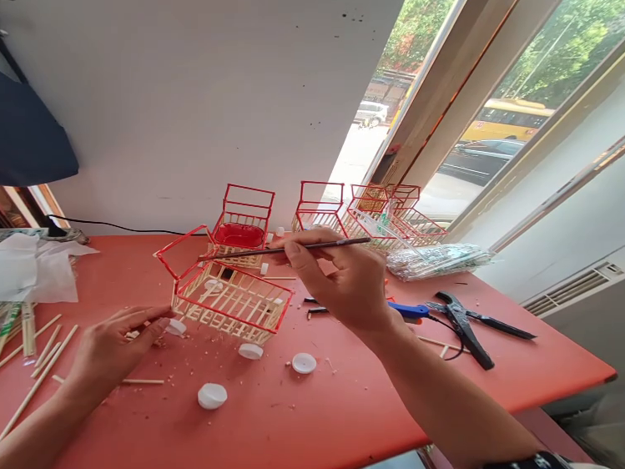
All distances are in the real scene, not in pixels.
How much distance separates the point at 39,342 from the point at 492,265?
34.74 inches

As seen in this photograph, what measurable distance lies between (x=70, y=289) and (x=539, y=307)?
2.960 ft

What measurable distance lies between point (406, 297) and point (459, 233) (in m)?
0.944

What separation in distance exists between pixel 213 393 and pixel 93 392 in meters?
0.119

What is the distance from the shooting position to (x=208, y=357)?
0.314 metres

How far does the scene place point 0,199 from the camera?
0.422 metres

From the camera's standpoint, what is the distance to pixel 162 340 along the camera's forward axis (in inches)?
12.47

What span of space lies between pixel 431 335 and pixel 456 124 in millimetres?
616

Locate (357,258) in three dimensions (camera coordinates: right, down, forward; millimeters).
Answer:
(34, 26, 216)

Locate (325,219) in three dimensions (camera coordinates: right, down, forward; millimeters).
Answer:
(25, -43, 648)

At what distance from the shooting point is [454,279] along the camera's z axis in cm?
64.9

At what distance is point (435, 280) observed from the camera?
0.628m

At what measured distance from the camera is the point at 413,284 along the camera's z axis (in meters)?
0.595

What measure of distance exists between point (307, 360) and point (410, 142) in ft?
2.604

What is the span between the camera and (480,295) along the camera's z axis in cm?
61.3

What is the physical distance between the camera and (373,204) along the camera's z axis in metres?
0.838

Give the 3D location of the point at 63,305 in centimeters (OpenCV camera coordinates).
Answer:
(-38.1, 14.0, 33.8)

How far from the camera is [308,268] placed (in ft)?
0.725
